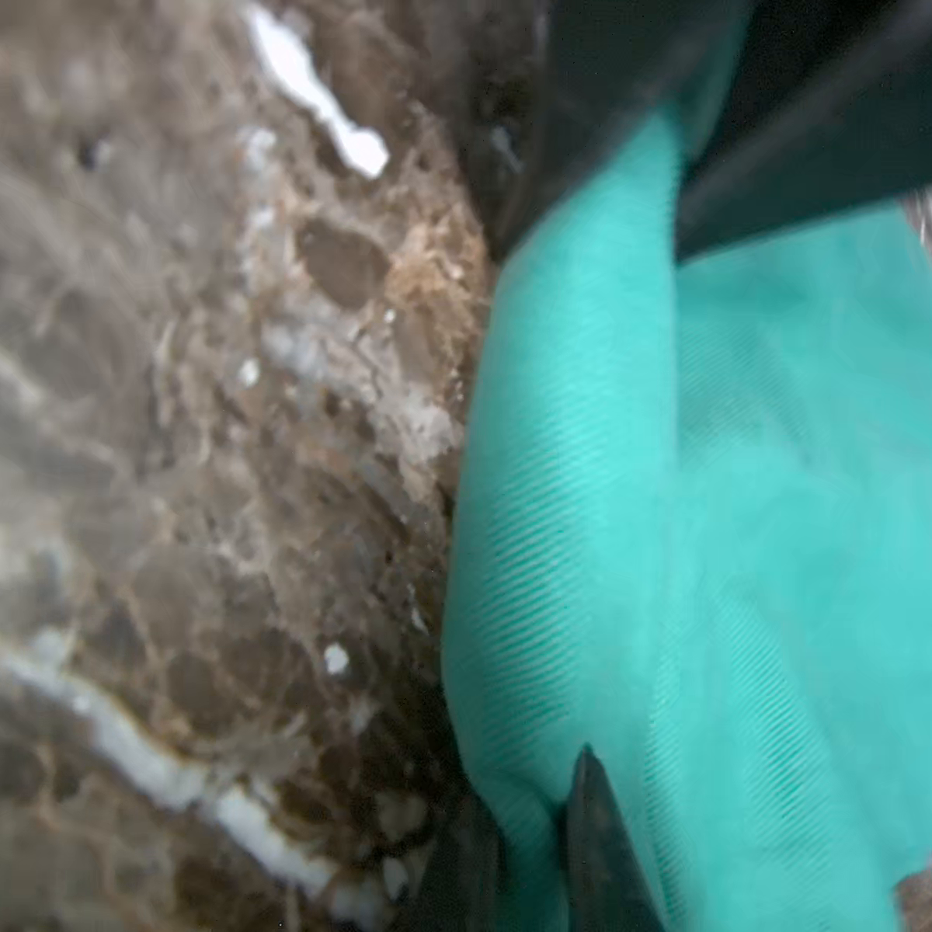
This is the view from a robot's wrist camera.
Work out how far left or right the teal cloth at pixel <778, 574> is from the claw. (in m)
Answer:
0.066 meters right.
How much farther forward along the gripper's pointing direction is the teal cloth at pixel <778, 574> than the fingertips, in m?
Answer:
0.050 meters.
What's the end-effector-frame vertical offset between the gripper's line and the teal cloth at pixel <778, 574>, in m?
Answer:
0.004 meters up.
